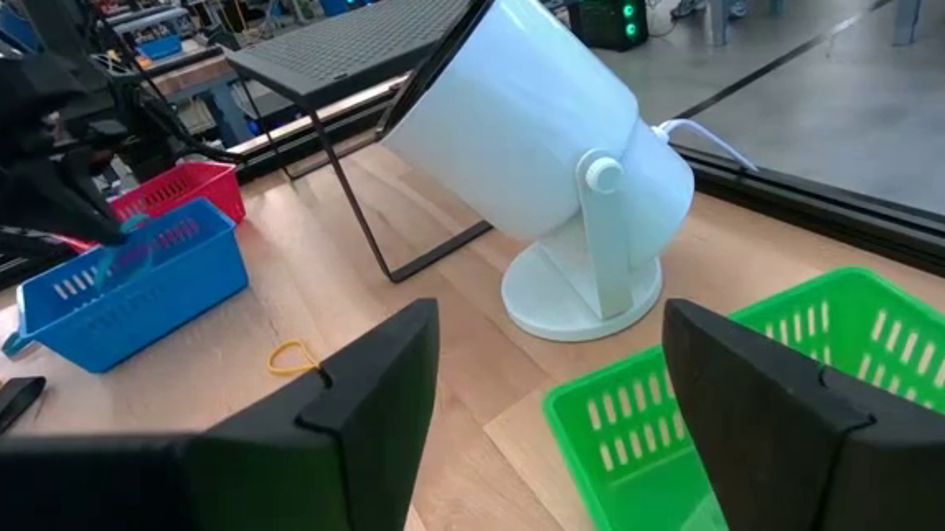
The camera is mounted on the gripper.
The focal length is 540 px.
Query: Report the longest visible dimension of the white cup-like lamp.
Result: about 197mm
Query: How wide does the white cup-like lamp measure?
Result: about 96mm
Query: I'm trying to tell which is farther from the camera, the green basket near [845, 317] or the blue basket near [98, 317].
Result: the blue basket
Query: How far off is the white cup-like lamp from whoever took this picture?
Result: about 235mm
